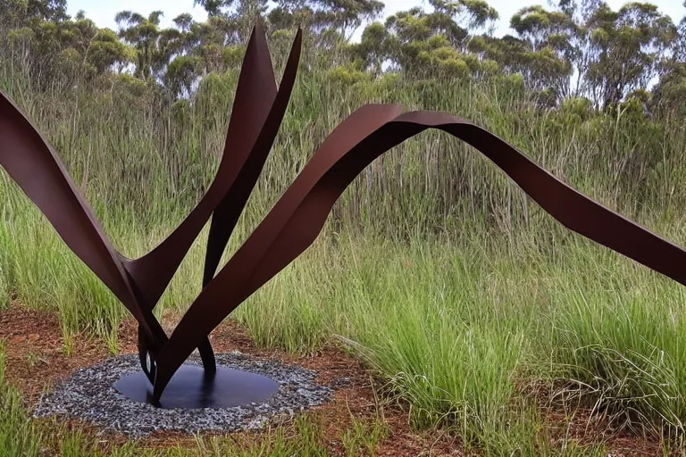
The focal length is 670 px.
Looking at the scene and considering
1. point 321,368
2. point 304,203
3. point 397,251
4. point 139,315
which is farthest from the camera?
point 397,251

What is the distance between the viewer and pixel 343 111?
593cm

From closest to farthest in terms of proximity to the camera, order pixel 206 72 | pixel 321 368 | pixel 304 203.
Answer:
pixel 304 203
pixel 321 368
pixel 206 72

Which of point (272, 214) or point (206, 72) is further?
point (206, 72)

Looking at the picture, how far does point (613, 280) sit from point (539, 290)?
19.7 inches

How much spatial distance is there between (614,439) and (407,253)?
2200 millimetres

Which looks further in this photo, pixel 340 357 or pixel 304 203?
pixel 340 357

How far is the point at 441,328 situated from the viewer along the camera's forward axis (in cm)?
236

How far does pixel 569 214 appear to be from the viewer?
1534 mm

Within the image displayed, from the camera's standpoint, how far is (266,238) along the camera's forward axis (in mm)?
1812

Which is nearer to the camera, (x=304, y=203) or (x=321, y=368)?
(x=304, y=203)

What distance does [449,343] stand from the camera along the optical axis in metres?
2.31

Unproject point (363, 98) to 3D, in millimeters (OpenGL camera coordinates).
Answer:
(188, 1161, -5949)

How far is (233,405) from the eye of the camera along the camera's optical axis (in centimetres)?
216

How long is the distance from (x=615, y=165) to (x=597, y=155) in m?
0.71

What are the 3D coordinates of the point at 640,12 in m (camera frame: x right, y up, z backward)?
(6.53, 4.73, -14.60)

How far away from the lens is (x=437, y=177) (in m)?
5.28

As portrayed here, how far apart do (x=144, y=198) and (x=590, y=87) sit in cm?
557

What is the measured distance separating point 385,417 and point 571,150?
3.79 m

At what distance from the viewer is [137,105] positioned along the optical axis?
741 cm

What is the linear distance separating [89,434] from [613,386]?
174cm

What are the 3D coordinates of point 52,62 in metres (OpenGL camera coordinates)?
(-3.99, 2.28, -9.15)

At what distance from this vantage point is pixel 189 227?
2191 mm
